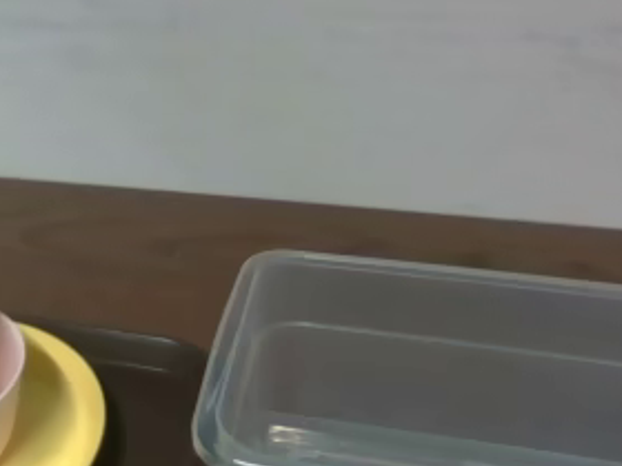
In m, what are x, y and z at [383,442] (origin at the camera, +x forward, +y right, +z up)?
(0.356, 0.033, -0.101)

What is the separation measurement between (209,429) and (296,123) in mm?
417

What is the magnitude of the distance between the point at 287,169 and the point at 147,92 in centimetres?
13.3

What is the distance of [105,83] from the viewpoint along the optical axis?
590 millimetres

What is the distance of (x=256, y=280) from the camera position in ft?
0.97

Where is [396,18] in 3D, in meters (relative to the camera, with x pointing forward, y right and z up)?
(0.566, 0.059, 0.157)

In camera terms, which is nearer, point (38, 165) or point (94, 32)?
point (94, 32)

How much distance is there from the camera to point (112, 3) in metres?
0.56

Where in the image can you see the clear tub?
[518, 438]

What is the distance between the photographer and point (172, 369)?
1.282 ft

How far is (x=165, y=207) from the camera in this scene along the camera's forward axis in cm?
59.4

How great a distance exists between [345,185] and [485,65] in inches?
5.35

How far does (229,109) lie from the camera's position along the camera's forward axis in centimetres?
59.8

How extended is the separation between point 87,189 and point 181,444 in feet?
1.11

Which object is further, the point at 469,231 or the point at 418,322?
the point at 469,231

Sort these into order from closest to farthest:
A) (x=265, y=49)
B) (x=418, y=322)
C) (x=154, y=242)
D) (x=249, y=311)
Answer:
(x=249, y=311) → (x=418, y=322) → (x=154, y=242) → (x=265, y=49)

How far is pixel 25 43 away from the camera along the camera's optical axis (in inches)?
22.68

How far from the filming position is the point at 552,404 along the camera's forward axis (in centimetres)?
34.5
